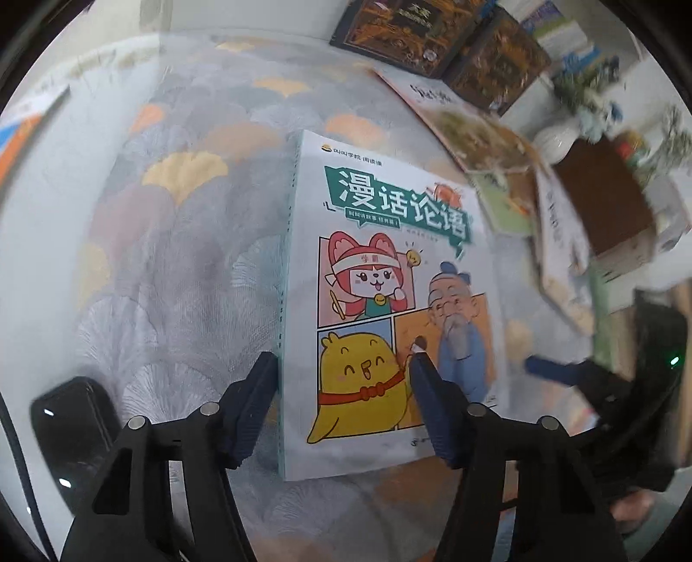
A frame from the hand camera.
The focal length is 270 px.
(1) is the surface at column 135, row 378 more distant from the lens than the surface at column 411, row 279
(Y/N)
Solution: N.
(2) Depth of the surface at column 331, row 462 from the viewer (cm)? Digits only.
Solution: 10
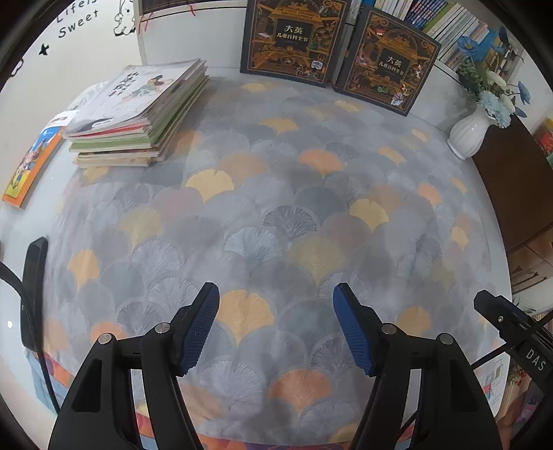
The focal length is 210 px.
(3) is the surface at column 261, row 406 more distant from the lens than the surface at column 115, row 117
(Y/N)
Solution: N.
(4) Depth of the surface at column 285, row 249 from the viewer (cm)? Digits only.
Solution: 21
